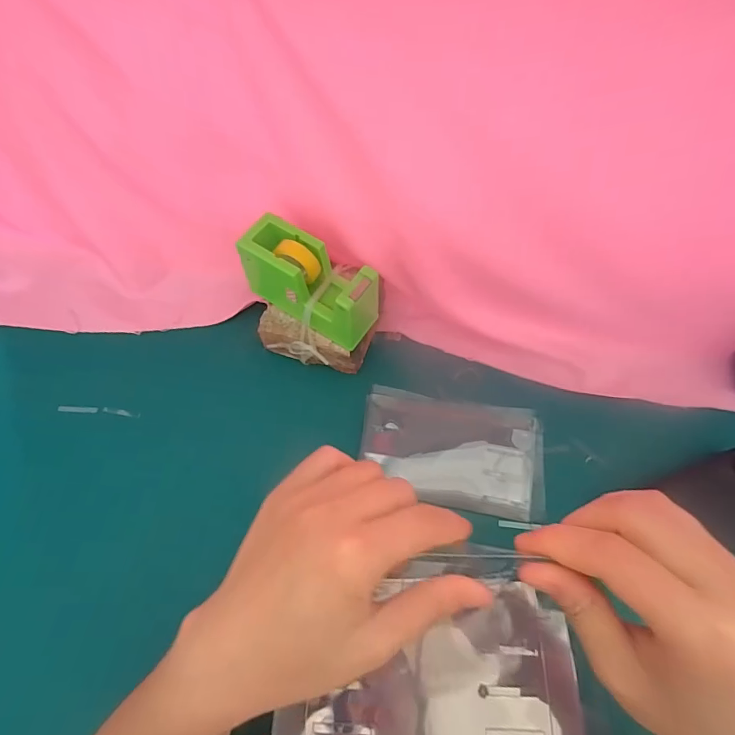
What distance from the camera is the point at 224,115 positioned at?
0.37 m

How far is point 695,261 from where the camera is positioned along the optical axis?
0.44 meters

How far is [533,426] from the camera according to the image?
1.441 feet

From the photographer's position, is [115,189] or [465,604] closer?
[465,604]

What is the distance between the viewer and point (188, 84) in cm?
36.1

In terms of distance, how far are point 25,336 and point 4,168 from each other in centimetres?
18.0

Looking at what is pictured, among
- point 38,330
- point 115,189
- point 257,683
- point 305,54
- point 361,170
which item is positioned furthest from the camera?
point 38,330

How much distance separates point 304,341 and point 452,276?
0.522 ft

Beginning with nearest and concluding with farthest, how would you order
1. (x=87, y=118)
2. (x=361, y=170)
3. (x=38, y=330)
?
(x=361, y=170) → (x=87, y=118) → (x=38, y=330)

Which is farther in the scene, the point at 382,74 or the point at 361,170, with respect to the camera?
the point at 361,170

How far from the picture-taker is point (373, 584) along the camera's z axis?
17.3 centimetres

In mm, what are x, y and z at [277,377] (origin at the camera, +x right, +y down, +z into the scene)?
(-106, 12, 522)

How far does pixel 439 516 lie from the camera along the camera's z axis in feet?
0.66

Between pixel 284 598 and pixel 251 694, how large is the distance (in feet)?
0.14

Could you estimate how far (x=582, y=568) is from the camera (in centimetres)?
18.0

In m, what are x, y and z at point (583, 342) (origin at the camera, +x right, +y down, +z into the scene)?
(0.228, -0.026, 0.470)

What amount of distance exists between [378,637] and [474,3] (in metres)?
0.38

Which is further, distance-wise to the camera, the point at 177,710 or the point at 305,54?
the point at 305,54

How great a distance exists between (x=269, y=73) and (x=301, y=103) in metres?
0.03

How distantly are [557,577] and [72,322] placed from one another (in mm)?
543

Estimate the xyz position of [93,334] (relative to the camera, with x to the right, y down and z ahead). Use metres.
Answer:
(-0.316, -0.038, 0.504)

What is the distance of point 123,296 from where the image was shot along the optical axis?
1.653ft

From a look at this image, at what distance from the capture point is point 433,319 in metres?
0.51
